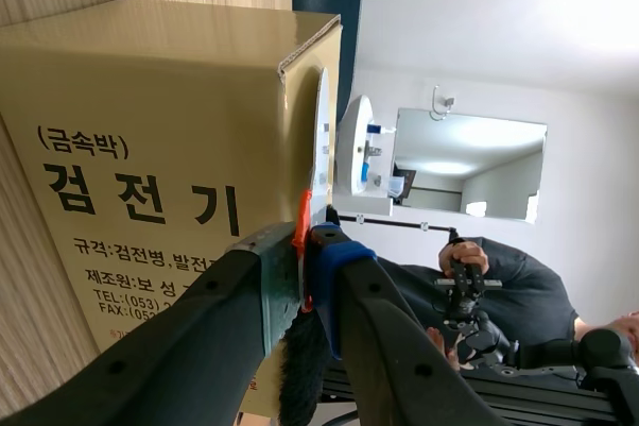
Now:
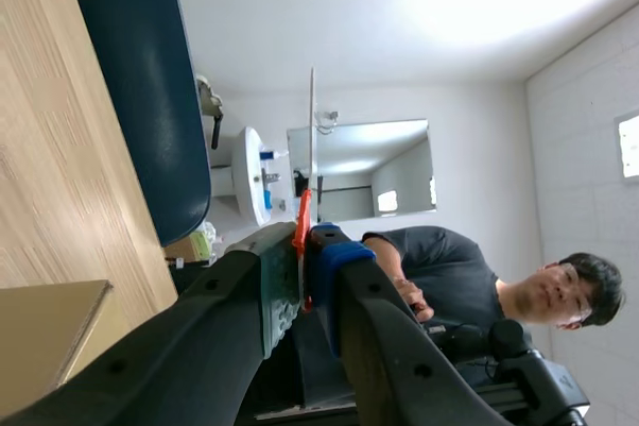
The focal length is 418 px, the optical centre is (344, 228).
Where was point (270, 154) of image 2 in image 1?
[377, 128]
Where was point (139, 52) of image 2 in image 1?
out of view
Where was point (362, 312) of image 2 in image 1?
on the gripper
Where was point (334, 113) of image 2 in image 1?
[451, 100]
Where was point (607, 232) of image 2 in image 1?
out of view
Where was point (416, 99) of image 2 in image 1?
[541, 103]
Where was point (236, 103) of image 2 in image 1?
[356, 73]
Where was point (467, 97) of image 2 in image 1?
[598, 111]
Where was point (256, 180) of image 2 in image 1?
[359, 150]
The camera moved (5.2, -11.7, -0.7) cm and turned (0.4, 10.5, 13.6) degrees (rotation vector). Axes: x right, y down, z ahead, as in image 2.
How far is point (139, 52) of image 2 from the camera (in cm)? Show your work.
Same point in image 1: out of view, so can't triangulate
Depth by eye ≈ 48.0 cm
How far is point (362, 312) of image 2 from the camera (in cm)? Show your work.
Same point in image 1: it moves with the camera, so can't triangulate
Depth by eye ≈ 8.1 cm
